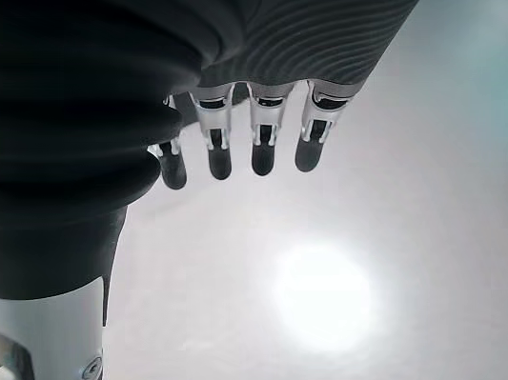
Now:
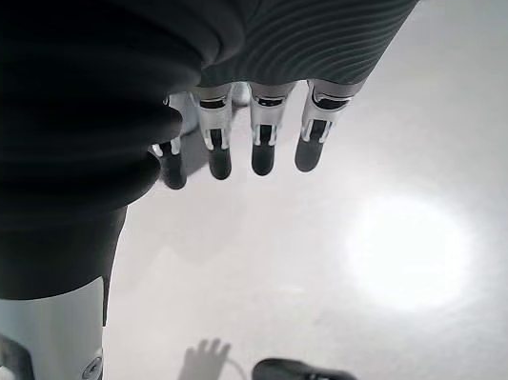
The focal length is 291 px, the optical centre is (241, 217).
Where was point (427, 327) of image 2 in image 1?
[313, 374]
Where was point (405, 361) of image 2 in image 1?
out of view
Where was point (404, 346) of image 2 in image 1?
out of view
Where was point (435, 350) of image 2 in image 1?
out of view
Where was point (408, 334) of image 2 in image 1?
out of view
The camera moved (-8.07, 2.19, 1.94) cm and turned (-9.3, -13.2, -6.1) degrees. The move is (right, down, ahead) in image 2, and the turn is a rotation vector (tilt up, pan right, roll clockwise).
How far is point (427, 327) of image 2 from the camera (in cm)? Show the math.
Same point in image 1: (313, 374)
Lens distortion: small
With the camera's turn undone = (313, 374) rotated by (9.3, 13.2, 6.1) degrees = (366, 337)
Disparity in x = 366 - 427 = -61 px
Pixels from centre = 366 - 241 = 125 px
Depth = (focal length · move right - pixels from centre · move ahead) / disparity = (291 · (-8.07) - 125 · 1.94) / (-61) = (-2348.37 - 242.5) / (-61) = -2590.87 / (-61) = 42.5 cm
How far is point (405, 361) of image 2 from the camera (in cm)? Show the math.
Same point in image 1: out of view, so can't triangulate
Depth ≈ 42.5 cm
